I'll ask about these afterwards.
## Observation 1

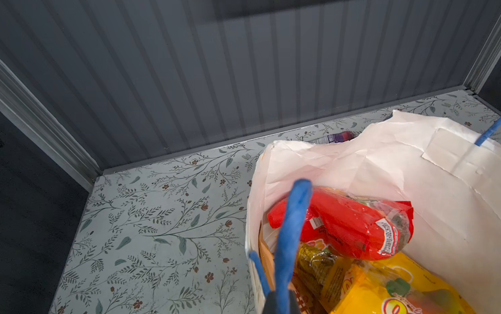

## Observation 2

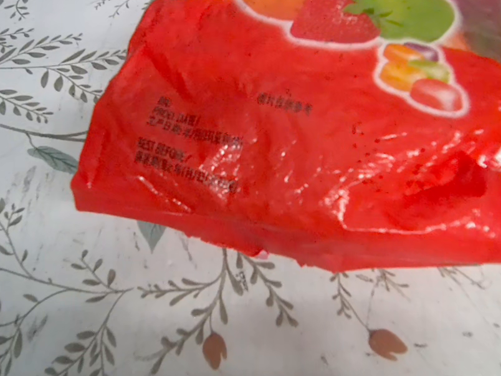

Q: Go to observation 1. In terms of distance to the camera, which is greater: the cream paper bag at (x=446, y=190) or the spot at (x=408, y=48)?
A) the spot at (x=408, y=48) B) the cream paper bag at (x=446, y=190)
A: A)
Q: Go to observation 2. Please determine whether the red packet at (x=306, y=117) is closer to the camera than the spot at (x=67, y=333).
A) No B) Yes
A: B)
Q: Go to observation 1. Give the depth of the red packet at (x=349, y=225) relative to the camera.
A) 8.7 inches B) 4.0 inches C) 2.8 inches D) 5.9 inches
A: A)
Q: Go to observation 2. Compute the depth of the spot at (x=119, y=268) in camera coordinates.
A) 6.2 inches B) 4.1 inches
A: A)
